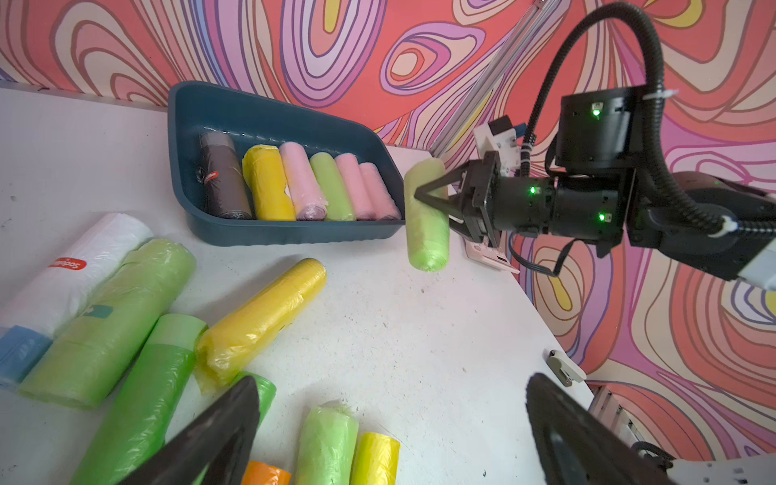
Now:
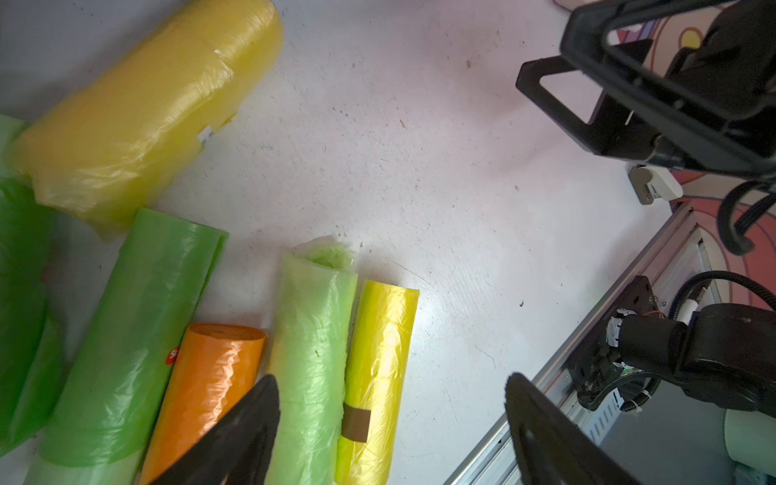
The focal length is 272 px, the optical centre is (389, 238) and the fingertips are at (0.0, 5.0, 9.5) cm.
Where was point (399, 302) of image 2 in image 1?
[386, 448]
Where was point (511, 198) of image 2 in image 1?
[461, 378]
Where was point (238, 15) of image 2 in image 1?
[310, 275]
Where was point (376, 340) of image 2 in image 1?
[370, 481]
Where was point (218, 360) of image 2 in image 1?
[266, 483]
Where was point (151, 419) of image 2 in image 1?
out of view
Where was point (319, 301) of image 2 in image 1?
[337, 437]
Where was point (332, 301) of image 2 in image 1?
[344, 439]
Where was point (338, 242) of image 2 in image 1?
[342, 404]
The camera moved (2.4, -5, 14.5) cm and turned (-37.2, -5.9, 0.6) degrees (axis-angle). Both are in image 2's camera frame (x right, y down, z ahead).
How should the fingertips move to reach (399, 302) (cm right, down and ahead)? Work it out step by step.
Same point in image 1: (386, 448)
Lens distortion: small, but non-square pixels can throw off triangulation
Estimated depth ~ 19.5 cm
Right of the camera ~ 0.7 cm
Down from the camera ~ 4.3 cm
From the fingertips = (right, down, depth) - fingertips = (0.7, 4.3, 19.5) - (0.0, 5.0, 9.5) = (0.7, -0.7, 10.0) cm
Would closing now pinch that exact spot? no
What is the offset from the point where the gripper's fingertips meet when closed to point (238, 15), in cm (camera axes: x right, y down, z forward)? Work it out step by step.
Same point in image 1: (310, 275)
Lens distortion: small
Corrected for the turn = (310, 275) rotated by (37.2, 5.9, -0.6) degrees = (331, 87)
Shift in x = 331 - 238 = 93 px
Pixels from centre = 331 - 389 = -58 px
Depth = (focal length * move right - pixels from centre * move ahead) / shift = (272 * 2.4 - (-58) * 14.5) / 93 = (652.8 - (-841)) / 93 = 1493.8 / 93 = 16.1 cm
Right of the camera ~ -9.0 cm
Down from the camera ~ -12.4 cm
From the fingertips = (right, down, depth) - fingertips = (-9.0, -12.4, 16.1) - (0.0, 5.0, 9.5) = (-9.0, -17.4, 6.6) cm
Would closing now pinch that exact spot? no
